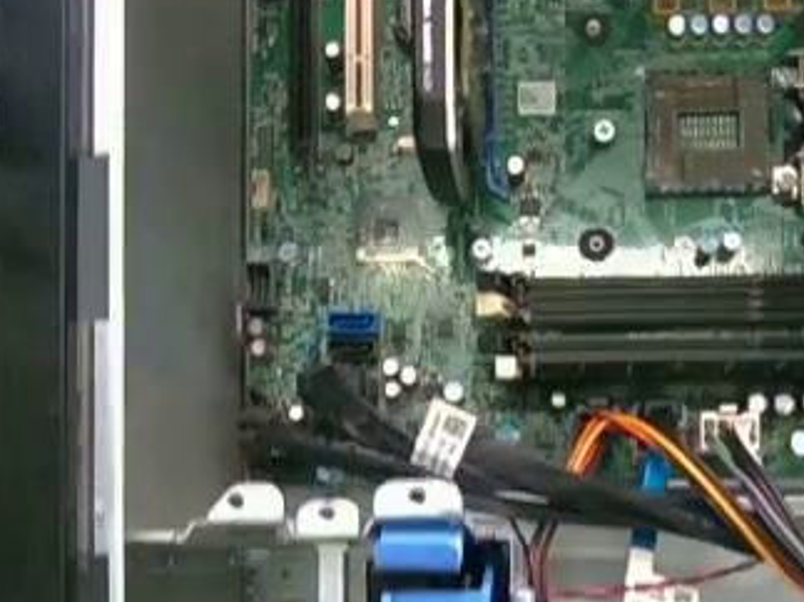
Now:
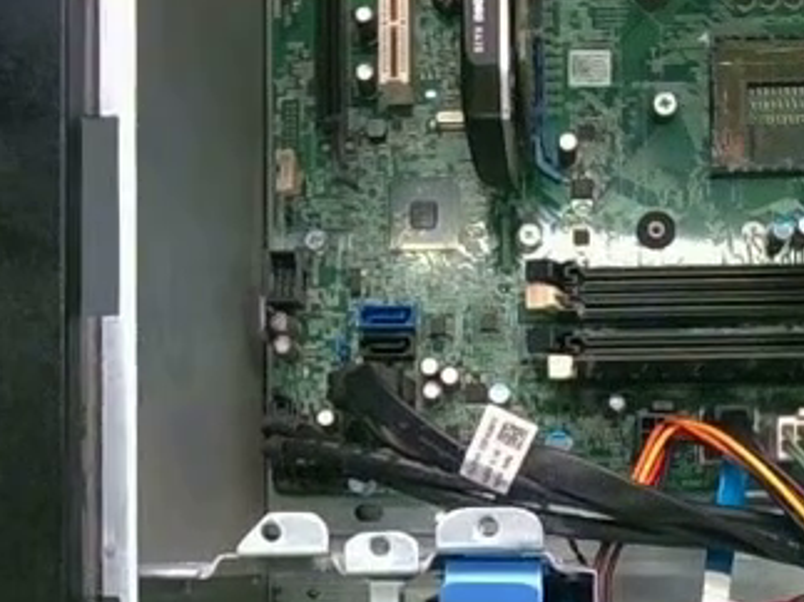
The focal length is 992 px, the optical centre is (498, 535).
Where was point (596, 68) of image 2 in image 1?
[542, 98]
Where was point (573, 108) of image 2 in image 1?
[522, 134]
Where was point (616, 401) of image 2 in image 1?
[557, 399]
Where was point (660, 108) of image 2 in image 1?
[600, 134]
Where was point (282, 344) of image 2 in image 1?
[258, 347]
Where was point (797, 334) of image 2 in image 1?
[722, 339]
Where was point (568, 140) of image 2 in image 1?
[516, 163]
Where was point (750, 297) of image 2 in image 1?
[679, 305]
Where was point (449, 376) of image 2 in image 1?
[408, 377]
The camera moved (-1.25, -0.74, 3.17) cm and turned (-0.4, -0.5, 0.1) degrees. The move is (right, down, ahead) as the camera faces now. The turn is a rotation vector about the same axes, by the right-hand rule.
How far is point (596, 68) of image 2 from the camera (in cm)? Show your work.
Match in image 1: (542, 98)
Lens distortion: small
Corrected for the turn = (542, 98) rotated by (0.4, 0.5, -0.1) degrees = (550, 89)
Parallax in x = 550 - 596 = -46 px
Pixels from centre = 550 - 498 = 52 px
Depth = (focal length * move right - pixels from centre * move ahead) / parallax = (992 * (-1.25) - 52 * 3.17) / (-46) = (-1240 - 164.84) / (-46) = -1404.84 / (-46) = 30.5 cm
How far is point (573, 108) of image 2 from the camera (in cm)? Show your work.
Match in image 1: (522, 134)
Lens distortion: small
Corrected for the turn = (522, 134) rotated by (0.4, 0.5, -0.1) degrees = (530, 126)
Parallax in x = 530 - 573 = -43 px
Pixels from centre = 530 - 498 = 32 px
Depth = (focal length * move right - pixels from centre * move ahead) / parallax = (992 * (-1.25) - 32 * 3.17) / (-43) = (-1240 - 101.44) / (-43) = -1341.44 / (-43) = 31.2 cm
